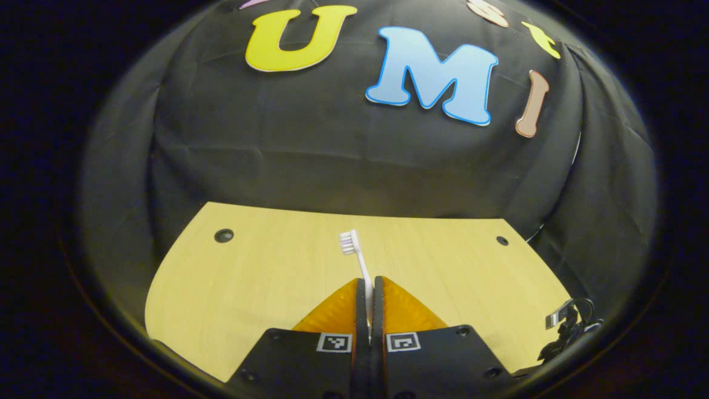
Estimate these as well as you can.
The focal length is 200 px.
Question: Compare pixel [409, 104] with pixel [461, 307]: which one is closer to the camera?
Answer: pixel [461, 307]

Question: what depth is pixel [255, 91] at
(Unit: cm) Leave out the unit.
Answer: 42.9

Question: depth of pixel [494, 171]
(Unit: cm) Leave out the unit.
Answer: 54.9

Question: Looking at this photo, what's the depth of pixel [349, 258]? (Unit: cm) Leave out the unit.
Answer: 42.7

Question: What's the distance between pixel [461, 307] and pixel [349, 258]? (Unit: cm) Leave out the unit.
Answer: 29.4

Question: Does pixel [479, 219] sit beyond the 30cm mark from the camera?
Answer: Yes

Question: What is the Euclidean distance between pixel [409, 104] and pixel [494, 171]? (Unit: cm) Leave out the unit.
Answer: 40.6

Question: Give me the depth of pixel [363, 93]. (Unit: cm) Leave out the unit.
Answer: 45.1

